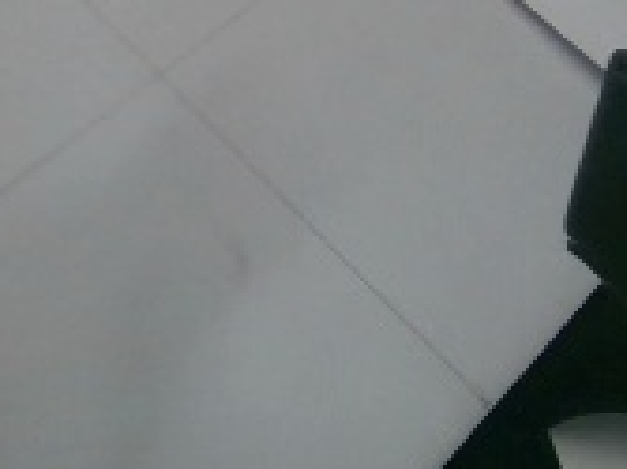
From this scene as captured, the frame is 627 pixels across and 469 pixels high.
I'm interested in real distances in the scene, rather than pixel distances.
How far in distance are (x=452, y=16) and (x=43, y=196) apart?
0.12 meters

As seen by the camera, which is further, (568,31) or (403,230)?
(568,31)

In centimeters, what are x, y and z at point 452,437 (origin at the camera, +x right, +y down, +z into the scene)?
(2.8, 4.2, 18.9)

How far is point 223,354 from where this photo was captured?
18.0cm

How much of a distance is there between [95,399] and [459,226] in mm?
96

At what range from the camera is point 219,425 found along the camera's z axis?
0.572 feet

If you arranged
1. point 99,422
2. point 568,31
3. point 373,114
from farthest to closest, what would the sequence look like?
1. point 568,31
2. point 373,114
3. point 99,422

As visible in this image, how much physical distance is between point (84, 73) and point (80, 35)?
0.01 meters

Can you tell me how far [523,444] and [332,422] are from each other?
0.05 meters

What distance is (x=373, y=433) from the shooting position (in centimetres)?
18.4

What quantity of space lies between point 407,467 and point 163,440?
0.168ft

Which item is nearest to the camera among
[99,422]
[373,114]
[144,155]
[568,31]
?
[99,422]

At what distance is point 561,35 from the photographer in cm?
23.8

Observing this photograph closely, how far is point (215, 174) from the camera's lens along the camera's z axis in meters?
0.19

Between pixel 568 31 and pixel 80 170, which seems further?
pixel 568 31

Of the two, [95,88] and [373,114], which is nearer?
[95,88]

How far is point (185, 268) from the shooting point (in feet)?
0.60

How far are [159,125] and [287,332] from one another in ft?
0.19

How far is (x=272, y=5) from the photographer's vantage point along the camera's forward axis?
0.709 ft

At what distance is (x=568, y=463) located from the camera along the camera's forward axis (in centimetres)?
22.5

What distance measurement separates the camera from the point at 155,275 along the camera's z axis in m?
0.18

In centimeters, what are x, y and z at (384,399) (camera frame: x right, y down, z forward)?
(1.4, 3.5, 18.8)

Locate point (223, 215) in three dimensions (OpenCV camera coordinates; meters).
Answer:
(-0.021, -0.004, 0.191)
